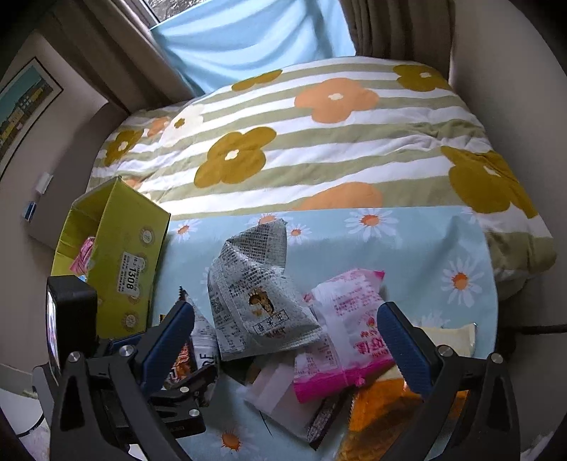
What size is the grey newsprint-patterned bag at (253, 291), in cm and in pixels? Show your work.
True size: about 11.0 cm
Endpoints: (235, 234), (273, 353)
Size in pixels = sqrt((273 - 235)^2 + (353 - 234)^2) = 125 px
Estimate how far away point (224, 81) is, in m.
1.11
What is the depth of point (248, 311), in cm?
17.2
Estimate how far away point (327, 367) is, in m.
0.14
